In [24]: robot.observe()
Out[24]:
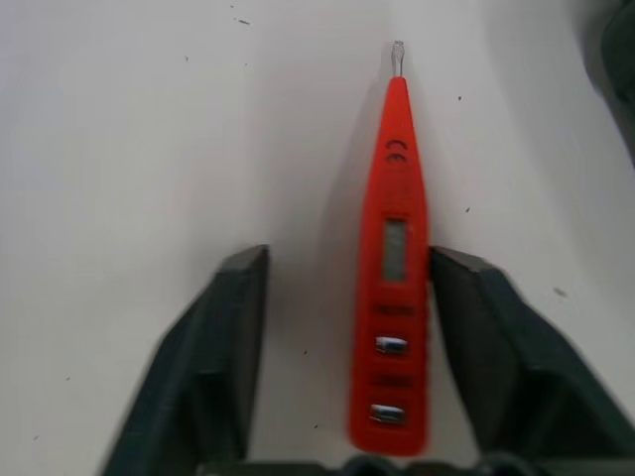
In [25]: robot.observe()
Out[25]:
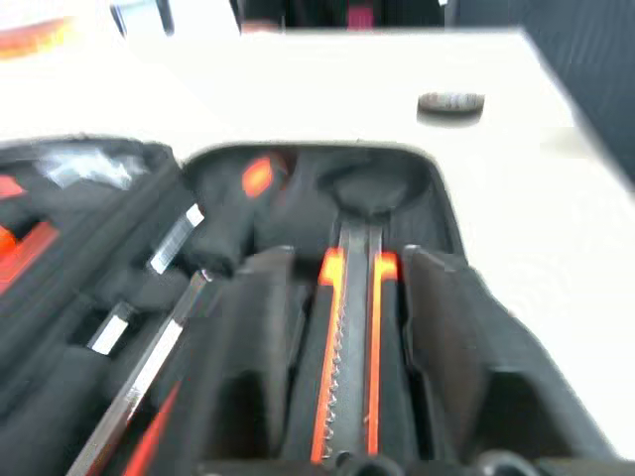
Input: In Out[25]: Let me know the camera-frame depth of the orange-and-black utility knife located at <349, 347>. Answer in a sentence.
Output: The orange-and-black utility knife located at <349, 347> lies at roughly 138 millimeters from the camera.
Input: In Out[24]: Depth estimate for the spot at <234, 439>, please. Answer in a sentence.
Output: The distance from the camera to the spot at <234, 439> is 69 millimeters.
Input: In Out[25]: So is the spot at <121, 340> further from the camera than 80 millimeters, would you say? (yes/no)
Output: Yes
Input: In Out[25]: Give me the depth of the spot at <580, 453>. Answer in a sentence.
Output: Judging by eye, the spot at <580, 453> is 72 millimeters from the camera.
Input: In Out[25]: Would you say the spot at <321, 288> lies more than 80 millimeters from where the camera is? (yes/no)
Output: Yes
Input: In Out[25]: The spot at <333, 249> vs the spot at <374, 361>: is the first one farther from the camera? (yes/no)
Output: Yes
